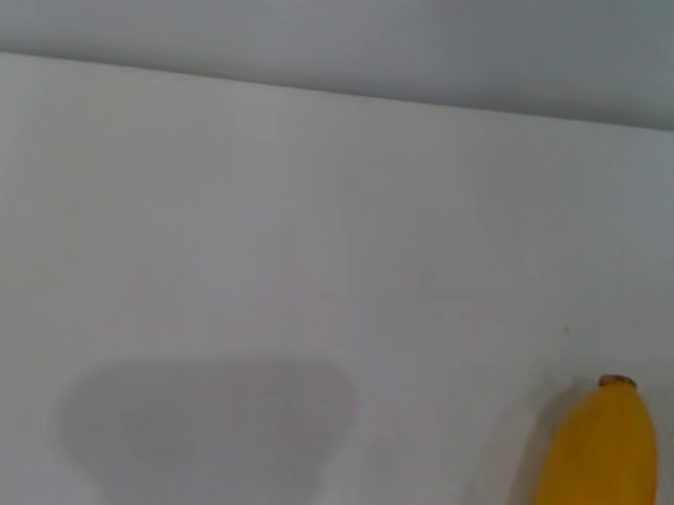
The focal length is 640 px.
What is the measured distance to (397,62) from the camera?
1.155 ft

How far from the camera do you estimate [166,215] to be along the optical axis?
0.285 metres

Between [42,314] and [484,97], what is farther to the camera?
[484,97]

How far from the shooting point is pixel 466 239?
31.3cm

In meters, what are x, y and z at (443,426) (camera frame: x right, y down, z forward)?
(0.045, 0.068, 0.257)

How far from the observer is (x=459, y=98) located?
1.247ft

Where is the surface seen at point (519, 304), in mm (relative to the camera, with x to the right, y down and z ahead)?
(88, 23, 298)

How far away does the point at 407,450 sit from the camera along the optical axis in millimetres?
248

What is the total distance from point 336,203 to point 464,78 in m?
0.120

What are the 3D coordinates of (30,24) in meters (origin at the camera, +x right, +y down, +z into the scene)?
(-0.142, -0.110, 0.308)

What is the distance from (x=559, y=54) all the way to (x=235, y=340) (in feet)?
0.780

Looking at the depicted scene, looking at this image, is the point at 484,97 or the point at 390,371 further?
the point at 484,97

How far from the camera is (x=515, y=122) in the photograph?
0.369 metres

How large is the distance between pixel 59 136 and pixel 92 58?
0.194 ft

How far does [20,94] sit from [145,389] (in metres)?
0.162

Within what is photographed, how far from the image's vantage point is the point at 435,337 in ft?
0.915

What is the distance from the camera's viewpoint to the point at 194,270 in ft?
0.894

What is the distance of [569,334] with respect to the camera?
11.60 inches

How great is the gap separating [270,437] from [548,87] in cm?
26.1
